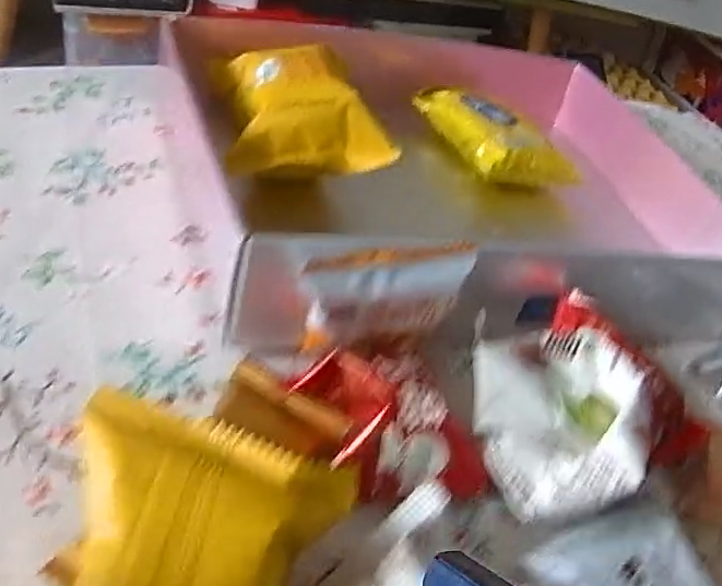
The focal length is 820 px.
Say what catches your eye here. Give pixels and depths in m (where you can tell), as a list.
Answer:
- long yellow pack (172, 574): 0.159 m
- pink box (667, 181): 0.410 m
- white pack (565, 432)

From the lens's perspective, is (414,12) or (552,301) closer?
(552,301)

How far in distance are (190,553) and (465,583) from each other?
2.69 inches

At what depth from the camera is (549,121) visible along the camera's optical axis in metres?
0.495

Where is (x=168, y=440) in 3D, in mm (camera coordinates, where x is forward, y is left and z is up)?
(190, 46, -35)

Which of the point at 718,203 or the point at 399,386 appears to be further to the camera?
the point at 718,203

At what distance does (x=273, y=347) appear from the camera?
0.921 ft

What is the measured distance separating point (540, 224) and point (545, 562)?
0.693 feet

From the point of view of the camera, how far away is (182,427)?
196 millimetres

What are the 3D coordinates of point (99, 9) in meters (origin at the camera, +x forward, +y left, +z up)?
(1.025, 0.337, 0.393)

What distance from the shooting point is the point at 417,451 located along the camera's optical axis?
235mm

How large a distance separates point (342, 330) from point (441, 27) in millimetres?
1078

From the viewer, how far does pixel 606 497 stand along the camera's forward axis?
0.234m

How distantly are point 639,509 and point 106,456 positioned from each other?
6.43 inches

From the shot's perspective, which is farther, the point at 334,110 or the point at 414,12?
the point at 414,12

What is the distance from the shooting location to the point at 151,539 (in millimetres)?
163

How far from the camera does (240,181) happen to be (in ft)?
1.178

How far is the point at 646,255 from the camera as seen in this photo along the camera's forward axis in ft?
1.005
